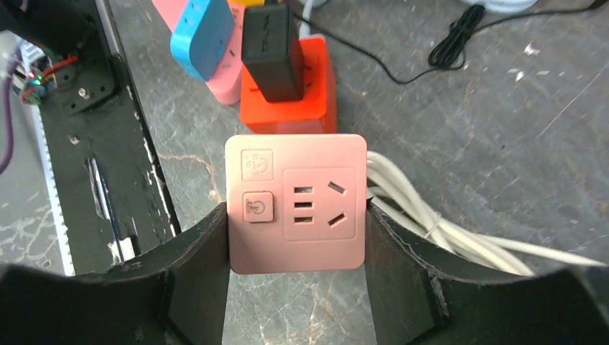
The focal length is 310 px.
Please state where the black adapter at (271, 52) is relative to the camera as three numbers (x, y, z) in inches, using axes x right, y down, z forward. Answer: (-0.6, -2.4, 6.2)
